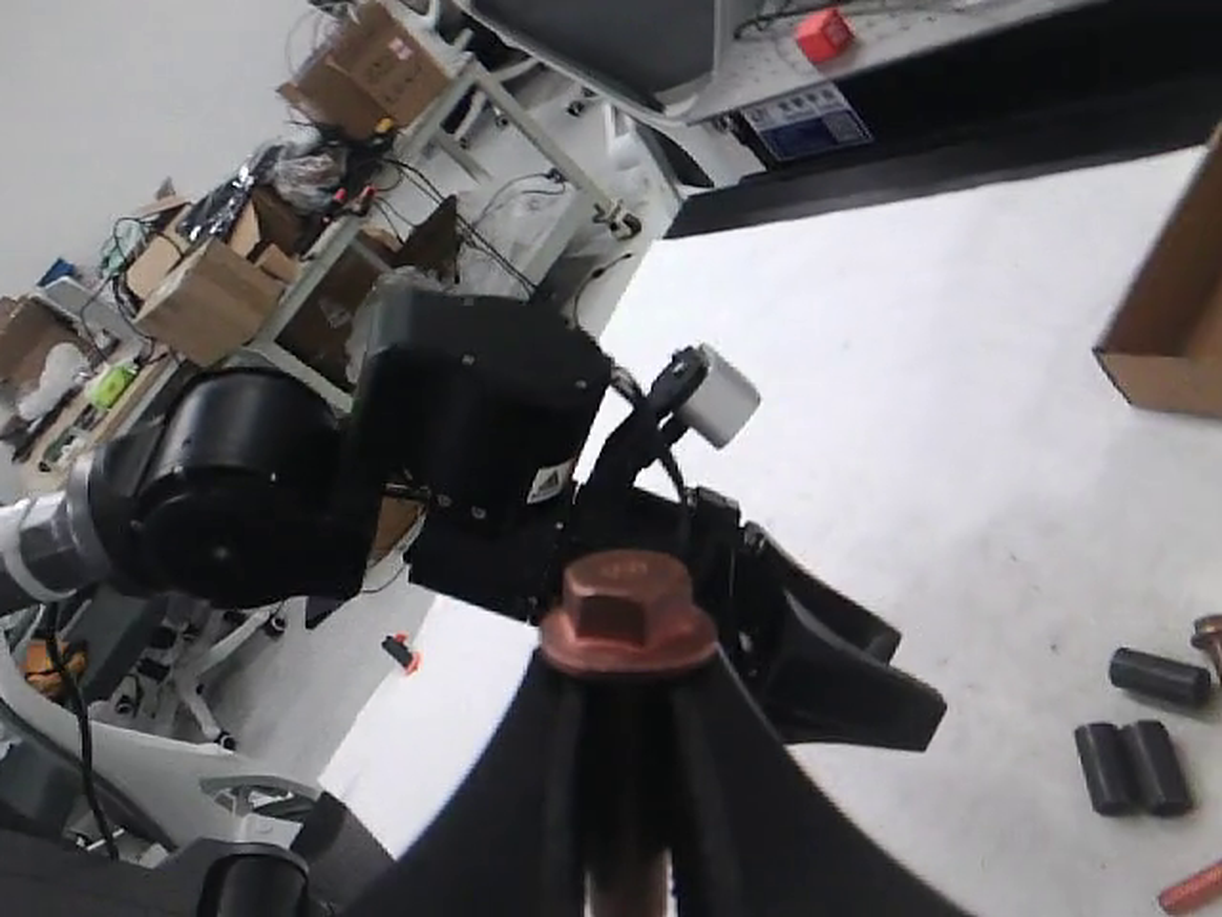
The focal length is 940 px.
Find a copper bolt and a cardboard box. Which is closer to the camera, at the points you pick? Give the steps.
Copper bolt: at (625, 619), depth ≈ 9.8 cm
Cardboard box: at (214, 300), depth ≈ 230.6 cm
Depths: 9.8 < 230.6
Closer: copper bolt
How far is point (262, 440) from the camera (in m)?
0.305
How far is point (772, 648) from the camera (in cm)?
30.9
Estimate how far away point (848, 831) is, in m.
0.074
